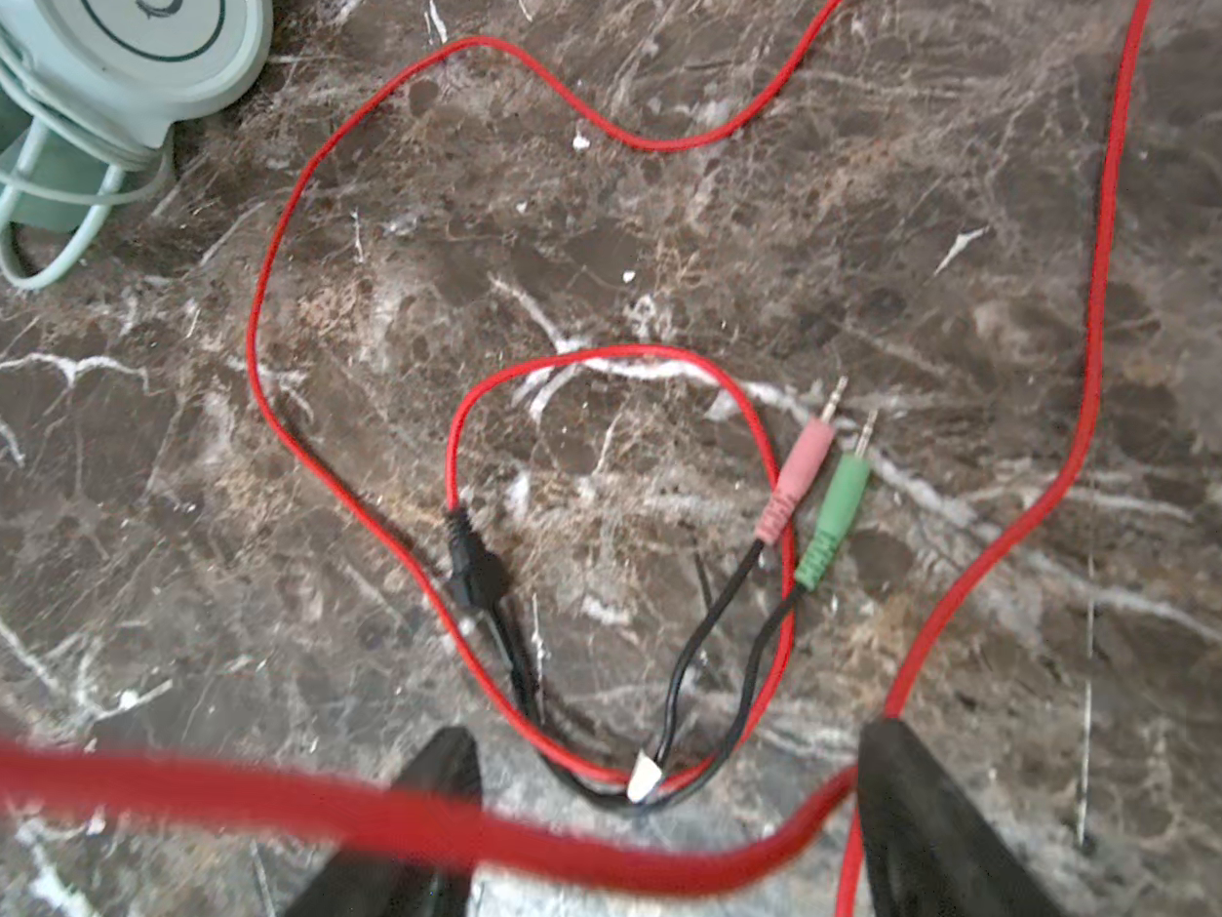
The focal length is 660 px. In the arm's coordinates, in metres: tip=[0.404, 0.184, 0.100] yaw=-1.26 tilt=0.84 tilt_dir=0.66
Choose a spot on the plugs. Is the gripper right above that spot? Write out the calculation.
Plugs: at (842, 504)
Where the gripper would land: (780, 688)
Gap right in the image ≈ 0.020 m
Gap up in the image ≈ 0.043 m
Image right, in the arm's axes = (cos(yaw), sin(yaw)) = (cos(-1.26), sin(-1.26)) = (0.306, -0.952)
Image up, in the arm's axes = (-sin(yaw), cos(yaw)) = (0.952, 0.306)
Move = gap right × image right + gap up × image up = 0.020 × (0.306, -0.952) + 0.043 × (0.952, 0.306) = (0.047, -0.006) m
Goal = tip + move = (0.404, 0.184) + (0.047, -0.006) = (0.451, 0.178) m
Length of the move = √(0.047² + (-0.006)²) = 0.047 m
Lined up (within 0.02 m)? 0.047 ≥ 0.02, so no
